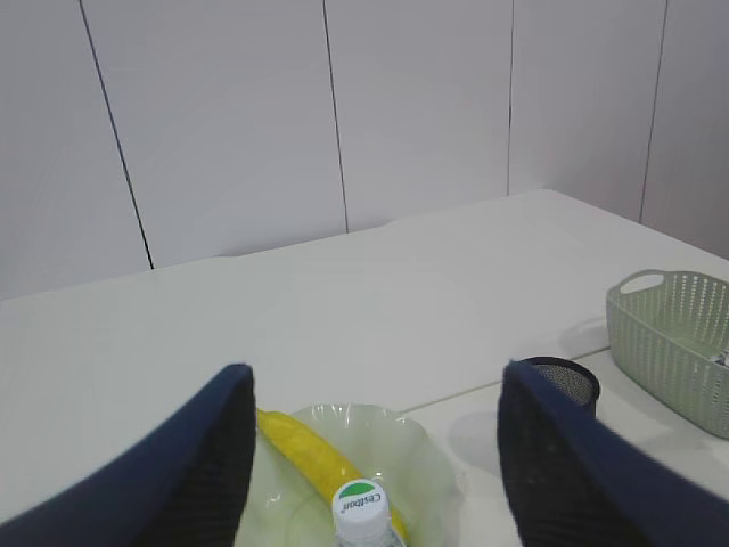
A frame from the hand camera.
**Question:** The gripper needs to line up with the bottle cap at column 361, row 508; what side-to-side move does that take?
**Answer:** 0.5 cm to the left.

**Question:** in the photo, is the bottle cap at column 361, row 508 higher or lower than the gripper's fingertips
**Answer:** Lower.

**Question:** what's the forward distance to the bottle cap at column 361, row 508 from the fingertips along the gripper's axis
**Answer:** ~14.3 cm.

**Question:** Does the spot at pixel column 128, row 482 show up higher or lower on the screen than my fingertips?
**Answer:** Lower.

